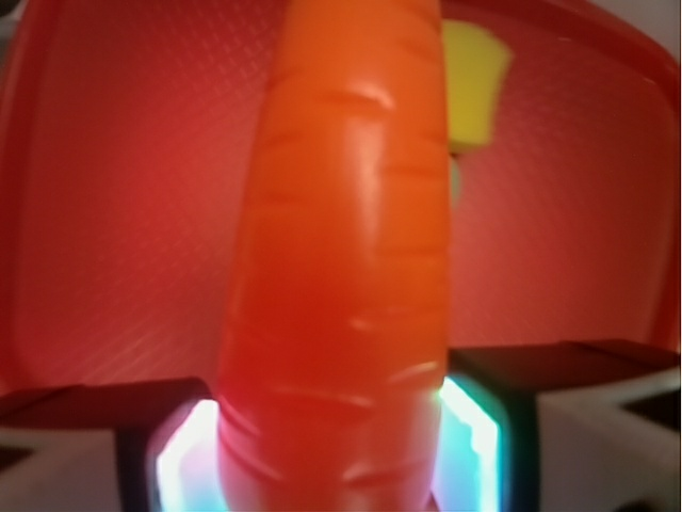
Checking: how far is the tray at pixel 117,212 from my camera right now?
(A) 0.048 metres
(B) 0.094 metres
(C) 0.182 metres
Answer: C
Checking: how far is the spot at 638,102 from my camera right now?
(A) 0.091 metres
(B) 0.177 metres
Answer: B
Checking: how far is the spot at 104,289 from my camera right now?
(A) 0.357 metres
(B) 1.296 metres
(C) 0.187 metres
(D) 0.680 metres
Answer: C
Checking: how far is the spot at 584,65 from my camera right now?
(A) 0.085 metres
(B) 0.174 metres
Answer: B
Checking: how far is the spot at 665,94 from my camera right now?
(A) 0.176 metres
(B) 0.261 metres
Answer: A
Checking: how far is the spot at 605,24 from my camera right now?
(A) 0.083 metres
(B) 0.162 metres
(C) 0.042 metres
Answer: B
